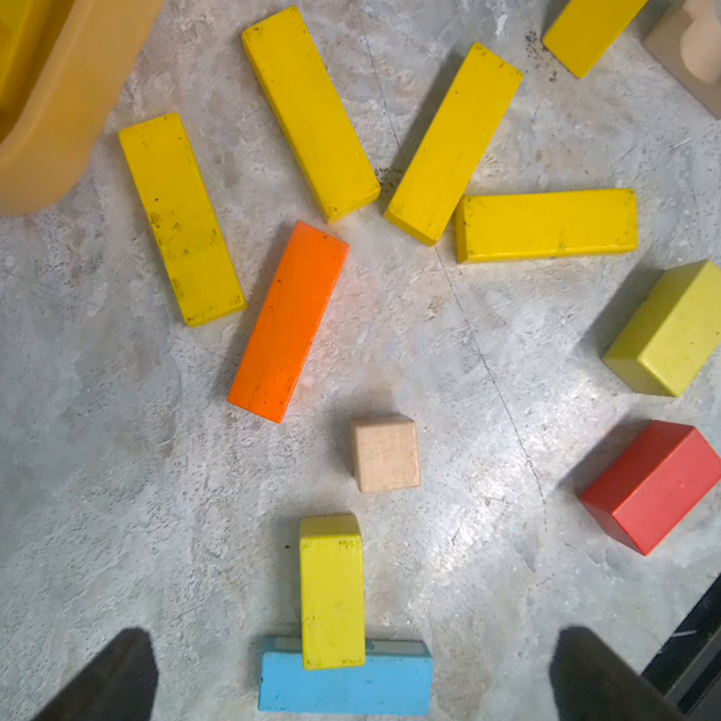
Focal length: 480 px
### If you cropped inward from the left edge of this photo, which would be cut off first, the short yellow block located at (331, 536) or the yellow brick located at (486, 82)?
the short yellow block

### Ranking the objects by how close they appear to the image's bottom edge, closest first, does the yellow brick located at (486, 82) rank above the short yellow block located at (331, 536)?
no

